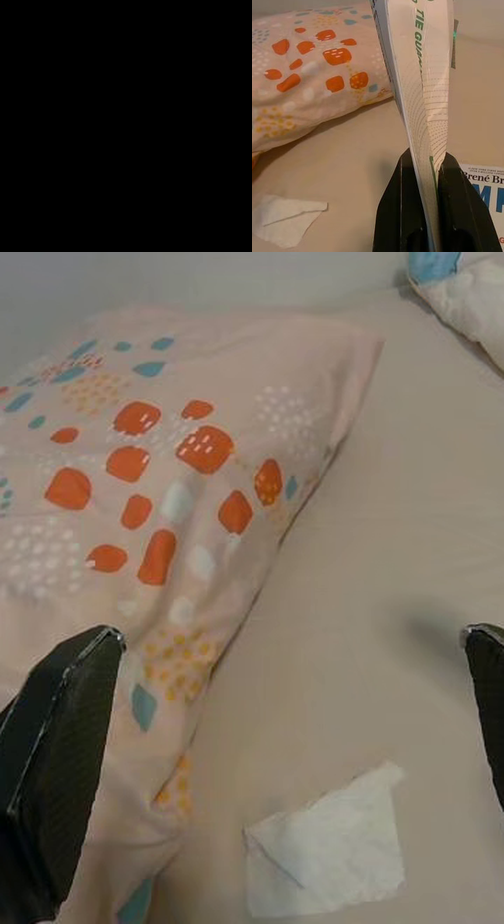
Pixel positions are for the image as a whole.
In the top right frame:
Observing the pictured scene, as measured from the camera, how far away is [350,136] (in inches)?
18.10

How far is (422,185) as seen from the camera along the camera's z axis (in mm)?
72

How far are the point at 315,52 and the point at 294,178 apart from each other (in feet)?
0.683

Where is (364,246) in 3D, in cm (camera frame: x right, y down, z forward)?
(-1.8, 16.5, 33.8)

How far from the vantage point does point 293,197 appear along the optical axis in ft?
1.291

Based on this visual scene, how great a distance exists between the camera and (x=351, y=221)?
0.362 metres

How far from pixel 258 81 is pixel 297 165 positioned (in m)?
0.147

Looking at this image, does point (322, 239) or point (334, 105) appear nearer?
point (322, 239)

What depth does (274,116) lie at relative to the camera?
389mm

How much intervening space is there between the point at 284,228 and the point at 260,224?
3.7 cm

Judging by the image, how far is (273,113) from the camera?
389 mm

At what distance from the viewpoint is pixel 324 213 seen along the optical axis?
0.372 meters

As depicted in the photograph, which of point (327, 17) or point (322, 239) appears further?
point (327, 17)

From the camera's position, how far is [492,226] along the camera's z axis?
0.062m

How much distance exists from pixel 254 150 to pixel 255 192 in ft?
0.250

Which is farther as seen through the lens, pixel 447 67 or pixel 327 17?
pixel 327 17

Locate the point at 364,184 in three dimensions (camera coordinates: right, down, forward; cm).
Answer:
(-2.1, 9.5, 39.9)
